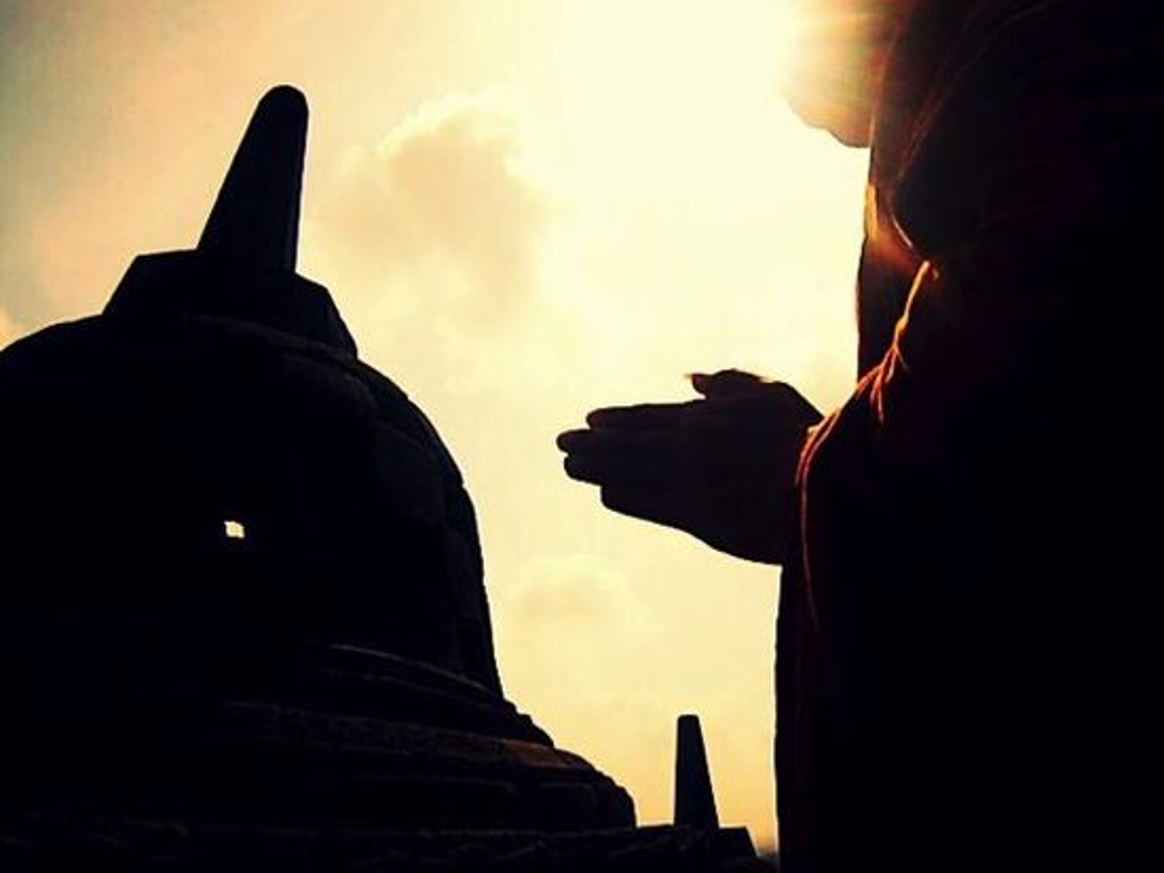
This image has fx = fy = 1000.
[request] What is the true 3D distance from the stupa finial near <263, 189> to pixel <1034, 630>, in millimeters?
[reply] 4326 millimetres.
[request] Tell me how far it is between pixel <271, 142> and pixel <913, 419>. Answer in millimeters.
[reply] 4476 millimetres.
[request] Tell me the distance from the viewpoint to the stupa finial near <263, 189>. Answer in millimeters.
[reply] 4338 millimetres.
